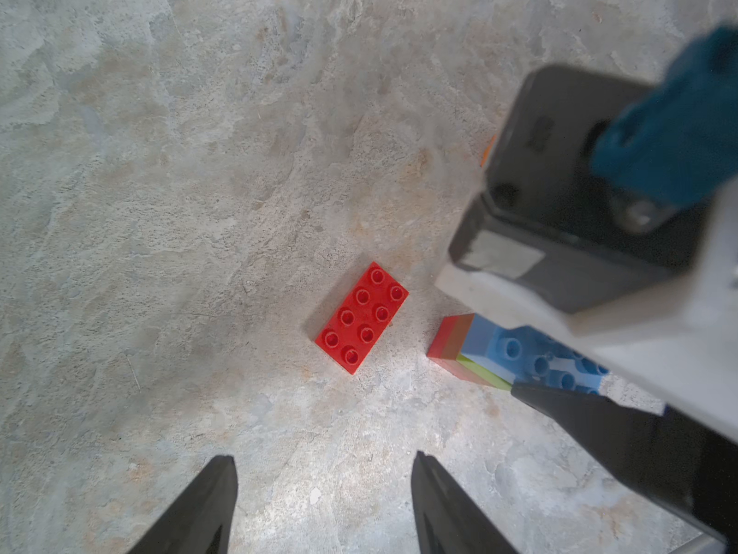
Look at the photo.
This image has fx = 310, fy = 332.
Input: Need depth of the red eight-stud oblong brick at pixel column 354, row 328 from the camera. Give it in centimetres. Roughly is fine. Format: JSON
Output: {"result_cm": 19}
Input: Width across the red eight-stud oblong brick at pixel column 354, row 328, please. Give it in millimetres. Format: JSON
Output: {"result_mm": 31}
